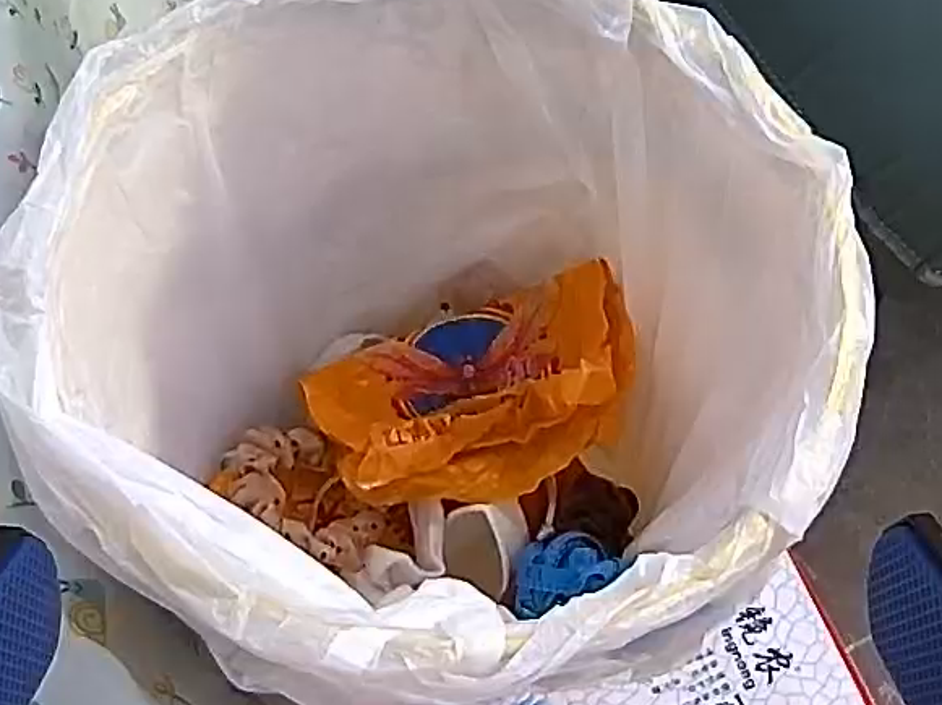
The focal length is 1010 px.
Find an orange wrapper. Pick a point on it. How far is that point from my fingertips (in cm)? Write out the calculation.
Where the fingertips would meet: pixel (475, 535), depth ~ 12.9 cm
Orange wrapper: pixel (474, 409), depth ~ 42.1 cm
Ahead = object depth - fingertip depth = 42.1 - 12.9 = 29.2 cm
Right of the fingertips ~ 0.2 cm
Down from the fingertips ~ 2.7 cm
Distance = sqrt(ahead**2 + right**2 + down**2) = sqrt(29.2**2 + 0.2**2 + 2.7**2) = 29.3 cm
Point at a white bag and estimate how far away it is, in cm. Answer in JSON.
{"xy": [266, 174], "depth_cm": 38.8}
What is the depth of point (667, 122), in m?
0.348
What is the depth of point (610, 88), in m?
0.358
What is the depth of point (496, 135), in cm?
40.1
